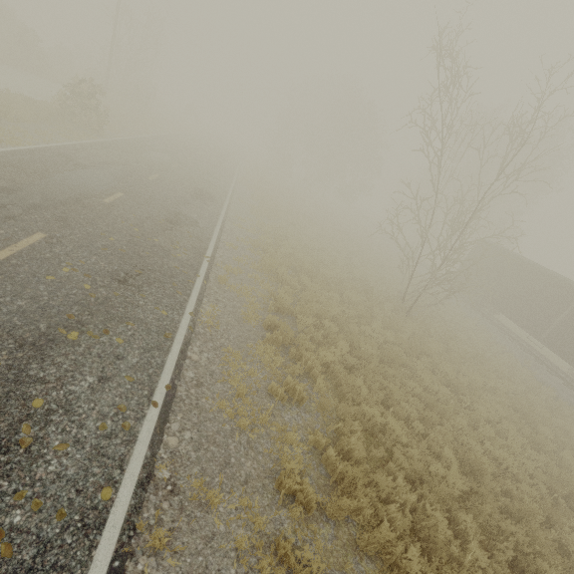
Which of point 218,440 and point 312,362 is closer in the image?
point 218,440

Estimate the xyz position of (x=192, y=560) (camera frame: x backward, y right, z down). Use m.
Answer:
(-3.76, -1.11, 3.26)

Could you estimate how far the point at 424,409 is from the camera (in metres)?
9.48

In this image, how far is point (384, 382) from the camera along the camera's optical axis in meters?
8.72

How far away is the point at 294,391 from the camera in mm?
6969

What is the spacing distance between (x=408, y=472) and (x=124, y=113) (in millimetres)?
34141

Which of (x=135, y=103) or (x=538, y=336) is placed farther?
(x=135, y=103)

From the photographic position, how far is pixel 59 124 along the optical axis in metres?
17.6

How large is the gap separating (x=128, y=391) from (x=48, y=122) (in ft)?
59.6

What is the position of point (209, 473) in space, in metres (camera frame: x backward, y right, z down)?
(-4.75, -1.15, 2.80)

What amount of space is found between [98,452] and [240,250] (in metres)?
10.1

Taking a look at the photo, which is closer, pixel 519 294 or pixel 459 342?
pixel 459 342

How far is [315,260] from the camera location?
16117 millimetres

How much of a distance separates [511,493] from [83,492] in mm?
8988

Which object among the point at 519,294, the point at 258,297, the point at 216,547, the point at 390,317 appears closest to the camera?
the point at 216,547

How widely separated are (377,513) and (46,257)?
8205 millimetres

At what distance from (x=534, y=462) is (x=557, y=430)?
420 cm

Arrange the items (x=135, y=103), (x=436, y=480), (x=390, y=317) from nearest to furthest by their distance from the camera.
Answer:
(x=436, y=480) < (x=390, y=317) < (x=135, y=103)

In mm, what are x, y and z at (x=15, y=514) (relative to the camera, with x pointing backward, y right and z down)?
(-3310, -2761, 2325)

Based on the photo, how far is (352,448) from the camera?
20.2 ft

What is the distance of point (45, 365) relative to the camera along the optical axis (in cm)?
486

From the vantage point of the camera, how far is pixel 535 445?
10.0 m
